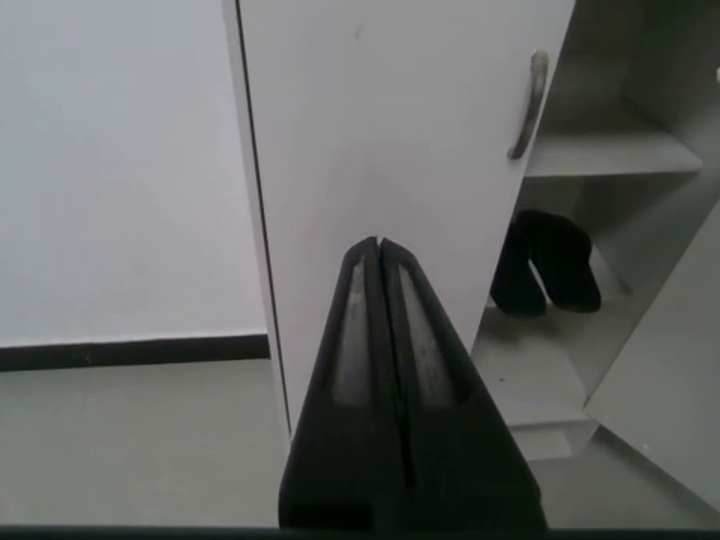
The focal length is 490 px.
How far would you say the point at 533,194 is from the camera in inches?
32.25

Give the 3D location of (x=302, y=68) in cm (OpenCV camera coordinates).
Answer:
(-4.3, -14.5, 35.4)

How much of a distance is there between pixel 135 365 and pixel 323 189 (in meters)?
0.74

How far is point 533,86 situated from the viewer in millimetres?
395

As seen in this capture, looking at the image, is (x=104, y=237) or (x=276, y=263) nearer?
(x=276, y=263)

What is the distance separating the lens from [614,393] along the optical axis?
2.417ft

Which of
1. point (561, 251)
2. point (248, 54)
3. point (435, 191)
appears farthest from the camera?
point (561, 251)

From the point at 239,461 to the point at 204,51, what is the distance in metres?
0.66

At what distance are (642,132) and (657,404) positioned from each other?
14.39 inches

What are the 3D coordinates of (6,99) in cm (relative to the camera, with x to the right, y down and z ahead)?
(-45.7, -22.0, 61.3)

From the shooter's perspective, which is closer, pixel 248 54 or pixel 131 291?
pixel 248 54

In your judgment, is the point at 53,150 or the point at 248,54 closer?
the point at 248,54

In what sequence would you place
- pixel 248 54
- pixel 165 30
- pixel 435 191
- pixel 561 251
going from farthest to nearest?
pixel 561 251 → pixel 165 30 → pixel 435 191 → pixel 248 54

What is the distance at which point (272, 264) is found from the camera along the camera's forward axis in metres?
0.47

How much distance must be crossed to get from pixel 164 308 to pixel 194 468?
29.2 cm

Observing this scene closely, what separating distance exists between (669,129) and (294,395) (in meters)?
0.57

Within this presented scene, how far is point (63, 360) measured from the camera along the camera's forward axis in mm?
945

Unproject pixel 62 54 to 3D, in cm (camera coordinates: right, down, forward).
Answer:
(-36.7, -26.5, 58.8)

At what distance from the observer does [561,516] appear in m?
0.81

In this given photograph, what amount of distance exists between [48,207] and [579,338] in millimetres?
872

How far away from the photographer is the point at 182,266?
2.728ft

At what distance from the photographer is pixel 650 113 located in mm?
648

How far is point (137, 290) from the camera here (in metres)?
0.86
